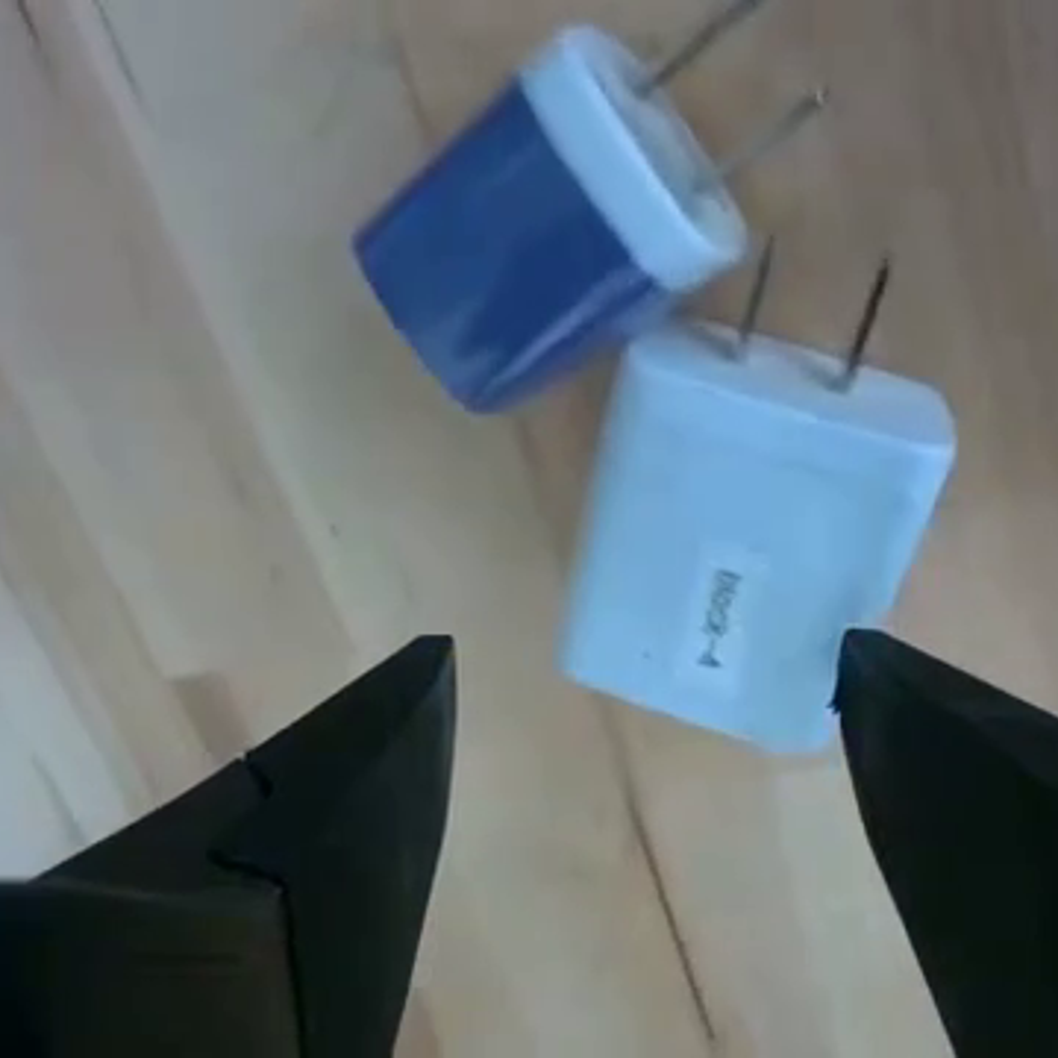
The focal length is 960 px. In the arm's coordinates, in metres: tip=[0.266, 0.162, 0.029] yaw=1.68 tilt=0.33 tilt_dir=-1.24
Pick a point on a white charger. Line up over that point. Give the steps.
White charger: pixel (774, 459)
Where the gripper would land: (693, 644)
Error right in the image ≈ 0.008 m
Error up in the image ≈ 0.024 m
Image right, in the arm's axes = (cos(yaw), sin(yaw)) = (cos(1.68), sin(1.68)) = (-0.109, 0.994)
Image up, in the arm's axes = (-sin(yaw), cos(yaw)) = (-0.994, -0.109)
Move = error right × image right + error up × image up = 0.008 × (-0.109, 0.994) + 0.024 × (-0.994, -0.109) = (-0.025, 0.005) m
Goal = tip + move = (0.266, 0.162) + (-0.025, 0.005) = (0.241, 0.167) m
Length of the move = √((-0.025)² + 0.005²) = 0.025 m
Lined up to begin with (within 0.02 m)? 0.025 ≥ 0.02, so no
